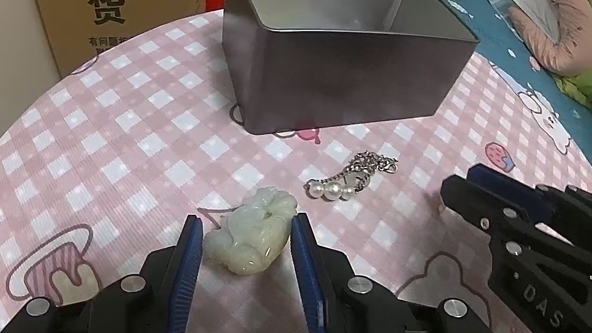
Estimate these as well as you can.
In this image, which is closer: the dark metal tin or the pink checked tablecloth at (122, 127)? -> The dark metal tin is in front.
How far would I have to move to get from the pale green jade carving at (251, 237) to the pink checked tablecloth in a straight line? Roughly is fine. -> Around 10 centimetres, point to point.
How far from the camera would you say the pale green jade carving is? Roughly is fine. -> Looks like 12 centimetres.
